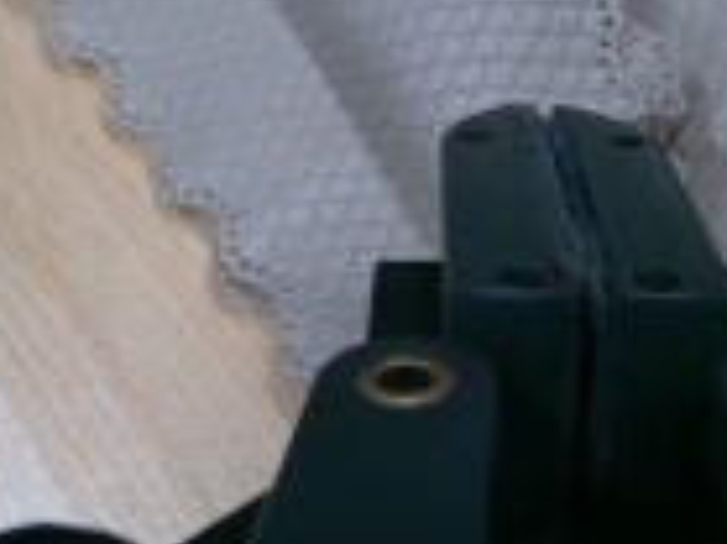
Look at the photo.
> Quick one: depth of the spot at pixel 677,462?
Roughly 7.5cm.
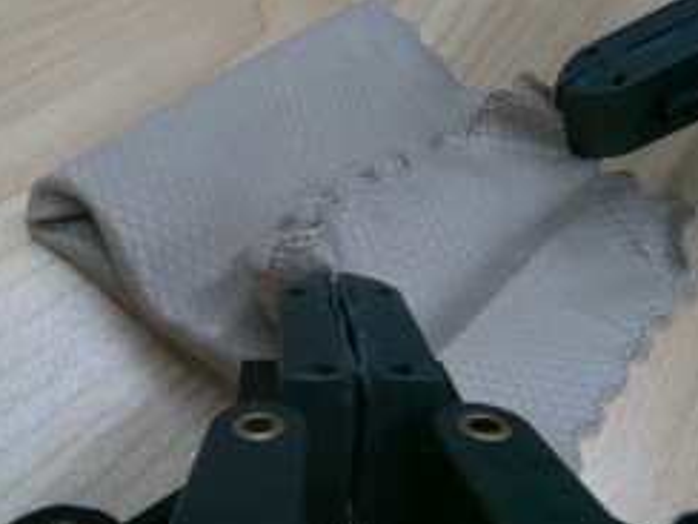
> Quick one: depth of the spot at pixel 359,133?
Roughly 16.6cm.
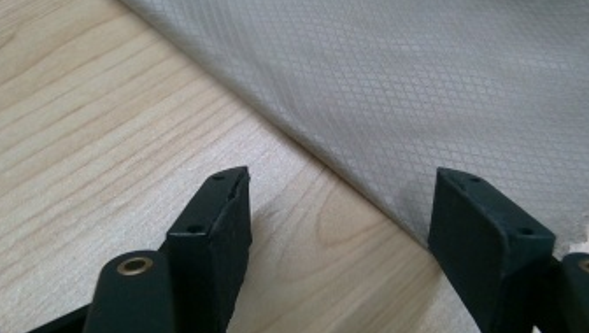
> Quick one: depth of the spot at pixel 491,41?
Roughly 13.7cm.
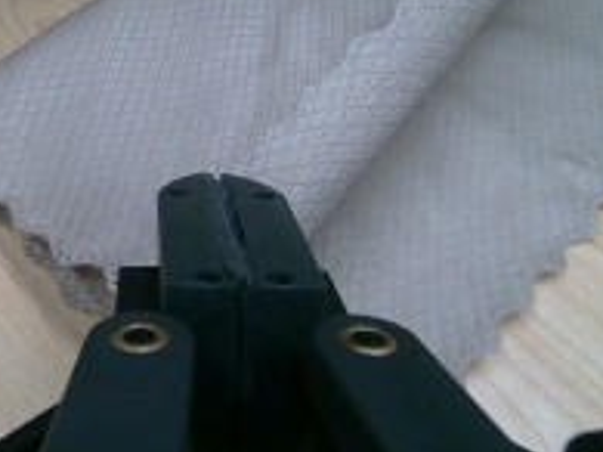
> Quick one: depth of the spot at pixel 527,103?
Roughly 18.0cm.
